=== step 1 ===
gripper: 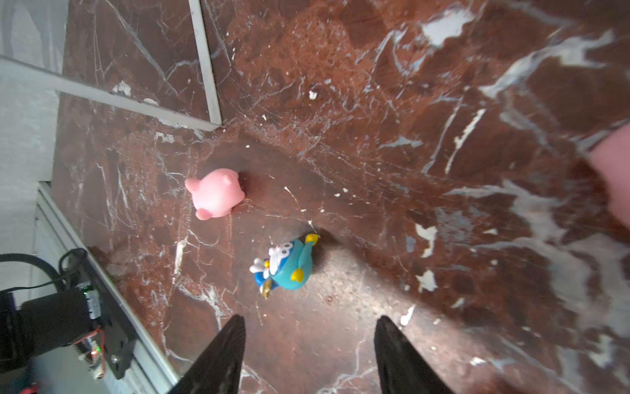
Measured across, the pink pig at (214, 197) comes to 4 cm.
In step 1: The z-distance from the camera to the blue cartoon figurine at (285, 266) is 13 cm.
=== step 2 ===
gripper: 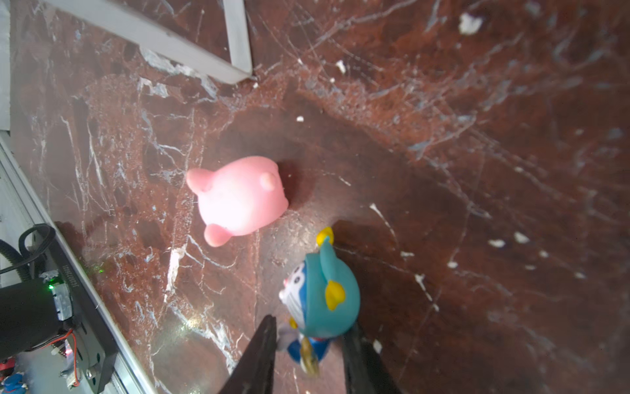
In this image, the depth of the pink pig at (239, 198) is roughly 9 cm.
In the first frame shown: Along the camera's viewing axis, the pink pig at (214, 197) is 17 cm out.
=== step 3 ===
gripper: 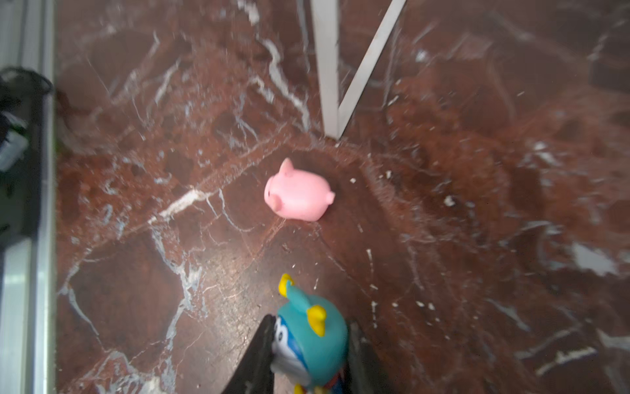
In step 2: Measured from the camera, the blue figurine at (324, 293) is 8 cm away.
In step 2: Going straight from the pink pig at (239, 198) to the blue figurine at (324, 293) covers 5 cm.
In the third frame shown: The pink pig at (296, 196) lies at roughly 14 cm from the camera.
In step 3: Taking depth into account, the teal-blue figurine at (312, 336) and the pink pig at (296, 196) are 8 cm apart.
